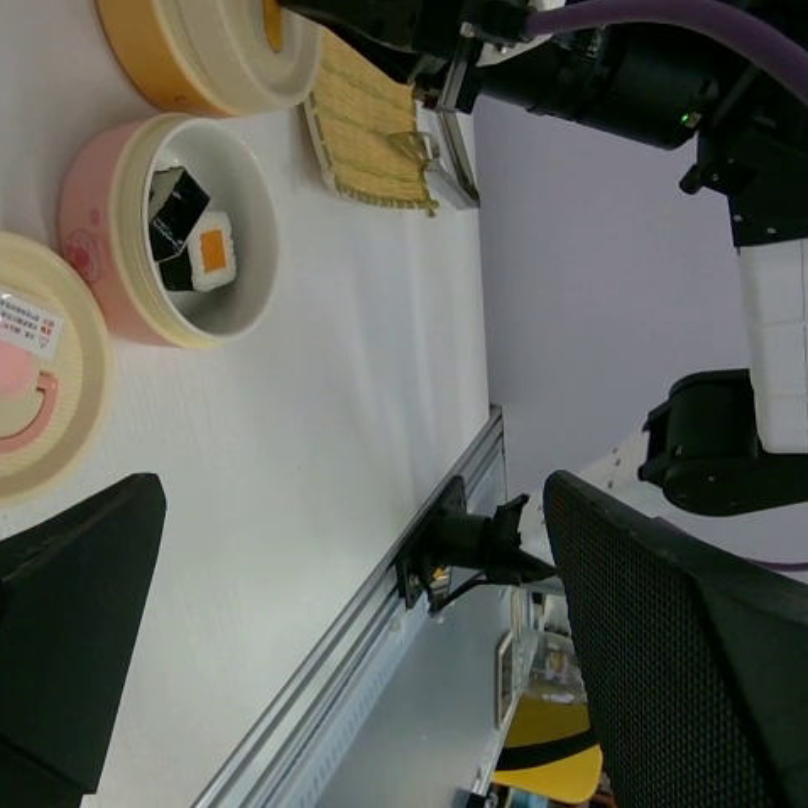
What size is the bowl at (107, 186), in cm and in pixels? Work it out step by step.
Real span ≈ 10.7 cm
Edges: (169, 115), (169, 345)
Span in pixels = 345 − 115 = 230 px
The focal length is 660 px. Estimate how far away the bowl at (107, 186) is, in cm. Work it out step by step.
Distance = focal length × real span / span in pixels = 660 × 10.7 / 230 = 30.7 cm
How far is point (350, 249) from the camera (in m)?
0.567
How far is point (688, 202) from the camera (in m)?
0.797
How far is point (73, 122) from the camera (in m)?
0.314
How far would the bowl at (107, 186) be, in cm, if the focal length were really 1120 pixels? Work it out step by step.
Distance = focal length × real span / span in pixels = 1120 × 10.7 / 230 = 52.1 cm
